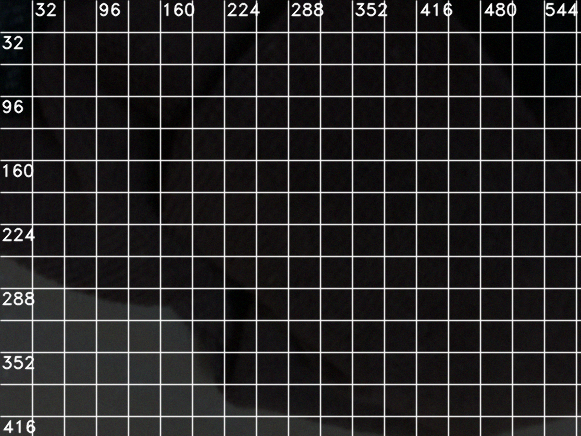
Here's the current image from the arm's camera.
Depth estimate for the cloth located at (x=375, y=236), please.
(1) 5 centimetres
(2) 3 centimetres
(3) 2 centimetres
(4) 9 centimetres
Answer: 4
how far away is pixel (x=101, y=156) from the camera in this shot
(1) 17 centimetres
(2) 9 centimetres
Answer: 2
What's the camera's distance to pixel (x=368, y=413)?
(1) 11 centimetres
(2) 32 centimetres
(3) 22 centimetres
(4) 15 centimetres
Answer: 1
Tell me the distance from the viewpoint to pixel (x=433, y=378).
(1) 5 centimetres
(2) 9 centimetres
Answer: 2
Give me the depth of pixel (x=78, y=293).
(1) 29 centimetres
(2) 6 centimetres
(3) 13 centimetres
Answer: 3
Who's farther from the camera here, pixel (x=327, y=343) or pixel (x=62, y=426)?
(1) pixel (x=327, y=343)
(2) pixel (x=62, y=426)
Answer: 2
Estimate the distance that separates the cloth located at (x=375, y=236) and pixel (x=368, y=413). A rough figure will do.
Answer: 4 centimetres
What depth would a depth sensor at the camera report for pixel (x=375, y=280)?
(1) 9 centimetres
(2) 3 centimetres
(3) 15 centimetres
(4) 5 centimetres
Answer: 1
